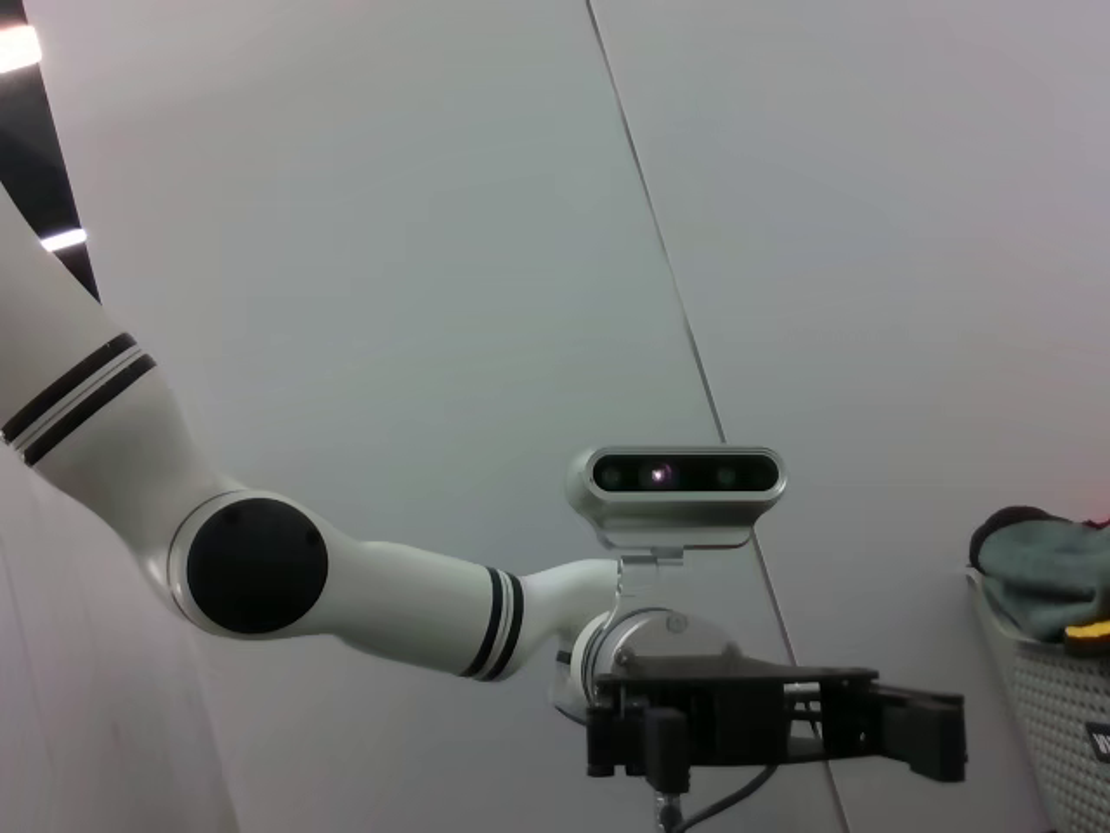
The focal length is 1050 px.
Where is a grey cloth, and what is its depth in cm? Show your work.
Pixel: (1039, 570)
Opposite edges: (1043, 519), (1043, 639)
Apparent span = 639 − 519 = 120 px
Real span ≈ 7.0 cm
Distance from the camera = focal length × real span ÷ apparent span = 1050 × 7.0 ÷ 120 = 61.2 cm
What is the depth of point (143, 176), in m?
0.759
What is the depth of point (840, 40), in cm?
77.4
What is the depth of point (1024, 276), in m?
0.753
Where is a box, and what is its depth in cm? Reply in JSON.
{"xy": [1062, 731], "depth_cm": 60.8}
